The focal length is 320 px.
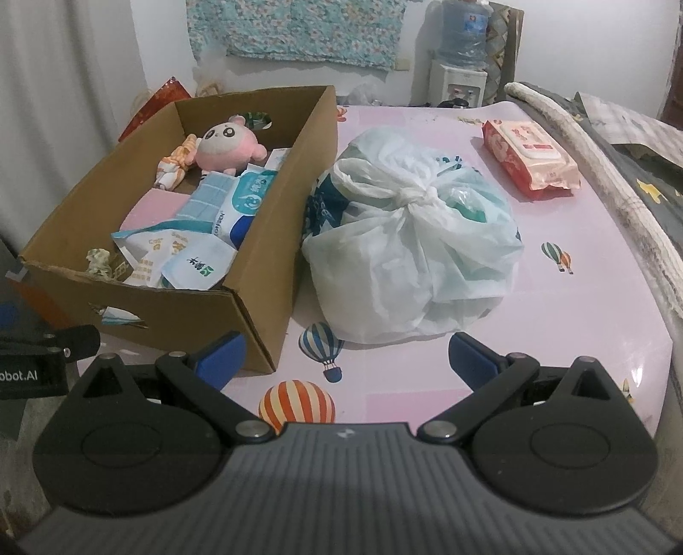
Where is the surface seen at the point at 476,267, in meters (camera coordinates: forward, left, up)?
(0.276, -0.120, -0.005)

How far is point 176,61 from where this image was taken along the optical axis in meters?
1.314

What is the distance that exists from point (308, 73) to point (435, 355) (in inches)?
73.37

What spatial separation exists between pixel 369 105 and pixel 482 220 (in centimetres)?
166.7

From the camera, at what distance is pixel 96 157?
115.5 cm

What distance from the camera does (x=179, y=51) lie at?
1318 mm

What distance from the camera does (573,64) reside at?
1.406 meters

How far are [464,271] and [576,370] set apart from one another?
0.214 m

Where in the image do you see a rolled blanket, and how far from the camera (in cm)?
(597, 179), 43.3 cm

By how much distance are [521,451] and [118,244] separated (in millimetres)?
366

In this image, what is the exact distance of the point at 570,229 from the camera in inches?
15.87

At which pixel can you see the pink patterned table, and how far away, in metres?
(575, 316), 0.318 metres

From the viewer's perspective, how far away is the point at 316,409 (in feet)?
0.860

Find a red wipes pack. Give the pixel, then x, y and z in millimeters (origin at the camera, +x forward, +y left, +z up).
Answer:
[529, 155], at (441, -301, 175)

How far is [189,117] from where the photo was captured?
0.472m

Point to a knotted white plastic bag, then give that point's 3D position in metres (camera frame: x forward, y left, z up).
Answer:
[417,256], at (0.273, -0.062, 0.005)

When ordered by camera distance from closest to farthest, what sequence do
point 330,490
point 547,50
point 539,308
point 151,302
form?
point 330,490
point 151,302
point 539,308
point 547,50

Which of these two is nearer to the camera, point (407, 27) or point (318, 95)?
point (318, 95)

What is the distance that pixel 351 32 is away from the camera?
57.88 inches

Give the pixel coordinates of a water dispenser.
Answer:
(464, 56)

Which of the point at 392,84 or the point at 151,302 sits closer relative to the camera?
the point at 151,302

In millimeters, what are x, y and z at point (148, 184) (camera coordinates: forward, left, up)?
(424, 311, 122)

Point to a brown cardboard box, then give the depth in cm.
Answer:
(179,312), 20.6 cm
